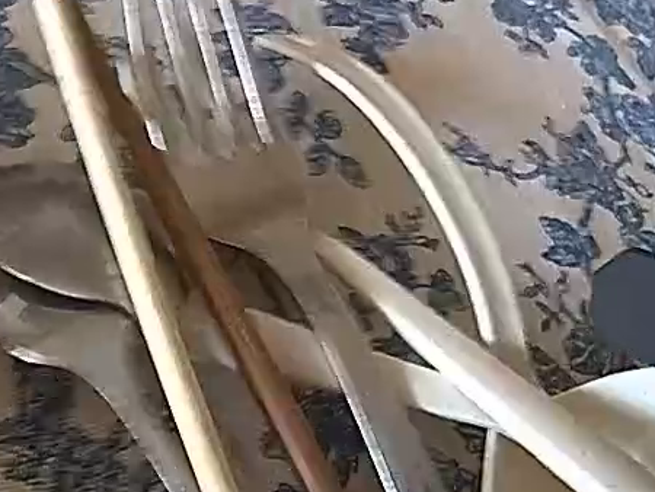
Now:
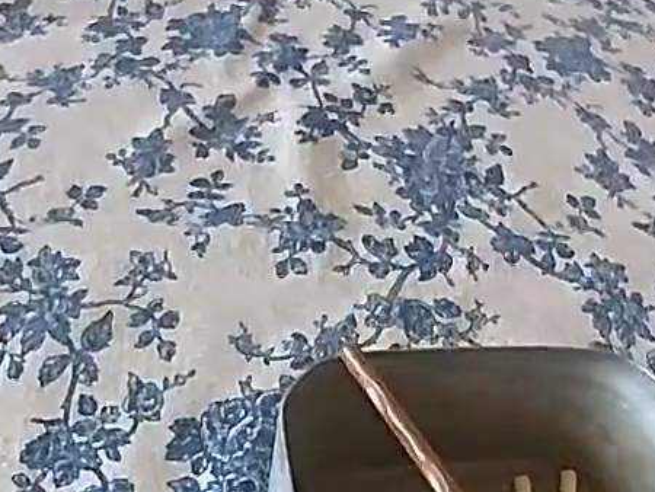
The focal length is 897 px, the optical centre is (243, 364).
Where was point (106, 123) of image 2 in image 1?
out of view
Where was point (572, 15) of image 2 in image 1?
out of view
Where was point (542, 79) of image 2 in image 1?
out of view
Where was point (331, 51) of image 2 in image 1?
out of view
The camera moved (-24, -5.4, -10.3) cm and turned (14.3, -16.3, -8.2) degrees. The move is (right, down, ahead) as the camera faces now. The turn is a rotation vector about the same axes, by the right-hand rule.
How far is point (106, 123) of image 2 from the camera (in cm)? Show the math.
Match in image 1: out of view, so can't triangulate
Estimated depth ≈ 42.4 cm
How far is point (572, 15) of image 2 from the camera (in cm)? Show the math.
Match in image 1: out of view, so can't triangulate
Estimated depth ≈ 57.9 cm
